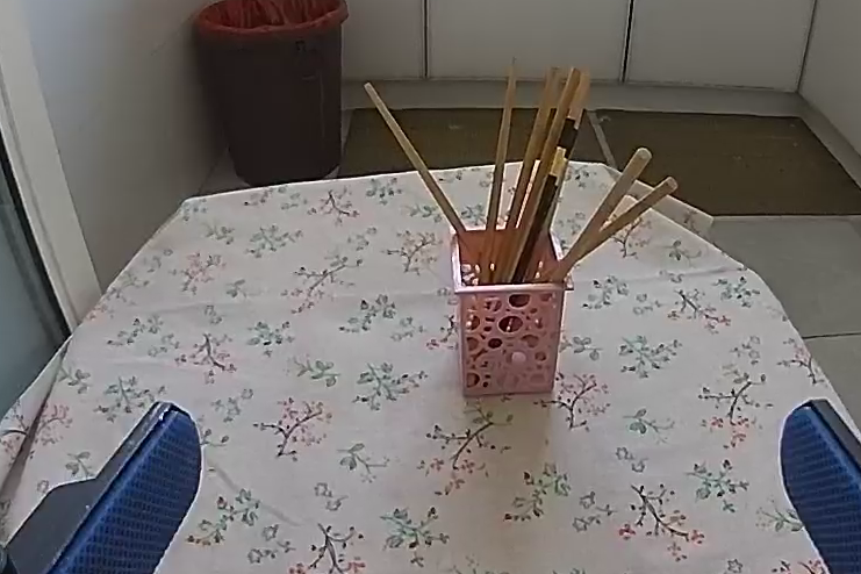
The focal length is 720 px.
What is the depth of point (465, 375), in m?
0.500
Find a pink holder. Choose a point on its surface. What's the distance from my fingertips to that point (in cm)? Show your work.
Where the fingertips would meet: pixel (494, 401), depth ≈ 13.1 cm
Pink holder: pixel (504, 331), depth ≈ 47.9 cm
Ahead = object depth − fingertip depth = 47.9 − 13.1 = 34.8 cm
Right of the fingertips ≈ 0.6 cm
Down from the fingertips ≈ 4.4 cm
Straight-line distance = √(ahead² + right² + down²) = √(34.8² + 0.6² + 4.4²) = 35.1 cm
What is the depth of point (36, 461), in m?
0.415
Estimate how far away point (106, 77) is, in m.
0.838
